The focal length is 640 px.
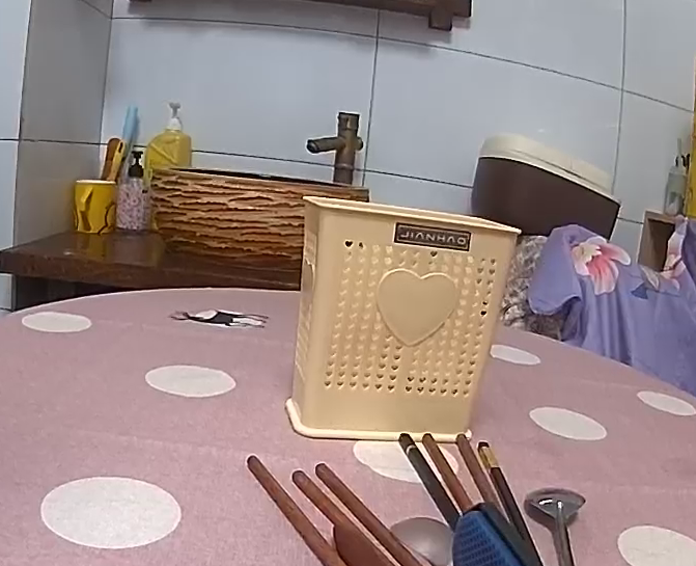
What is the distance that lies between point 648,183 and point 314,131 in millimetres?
811

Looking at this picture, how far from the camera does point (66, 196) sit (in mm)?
1183

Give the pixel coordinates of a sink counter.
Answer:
(156, 247)

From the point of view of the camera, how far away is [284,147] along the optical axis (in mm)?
1366

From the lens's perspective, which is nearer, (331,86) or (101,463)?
(101,463)

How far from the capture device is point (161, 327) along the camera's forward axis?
2.036 feet

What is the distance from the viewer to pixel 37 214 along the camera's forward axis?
1.05m

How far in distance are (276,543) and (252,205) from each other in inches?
28.01

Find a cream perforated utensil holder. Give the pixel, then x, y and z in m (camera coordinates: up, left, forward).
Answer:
(399, 325), at (-0.027, -0.034, 0.415)

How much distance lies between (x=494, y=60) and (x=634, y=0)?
0.43 m

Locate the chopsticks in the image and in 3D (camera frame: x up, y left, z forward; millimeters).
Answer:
(332, 564), at (-127, 3, 272)

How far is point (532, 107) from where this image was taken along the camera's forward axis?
1.38m

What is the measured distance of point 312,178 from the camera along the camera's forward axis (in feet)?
4.52

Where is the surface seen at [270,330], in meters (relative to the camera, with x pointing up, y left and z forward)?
(-0.050, 0.082, 0.671)

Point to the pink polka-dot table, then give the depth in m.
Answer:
[93, 424], 0.381 m

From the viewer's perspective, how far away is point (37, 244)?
1.00 m

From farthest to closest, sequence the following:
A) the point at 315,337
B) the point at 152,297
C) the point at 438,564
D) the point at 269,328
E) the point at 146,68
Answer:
the point at 146,68
the point at 152,297
the point at 269,328
the point at 315,337
the point at 438,564

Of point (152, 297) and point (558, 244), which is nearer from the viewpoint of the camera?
point (152, 297)

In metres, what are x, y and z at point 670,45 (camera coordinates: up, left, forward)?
(0.581, -0.826, 1.357)

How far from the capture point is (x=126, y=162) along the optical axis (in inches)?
50.68

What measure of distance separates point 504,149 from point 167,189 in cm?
64.0
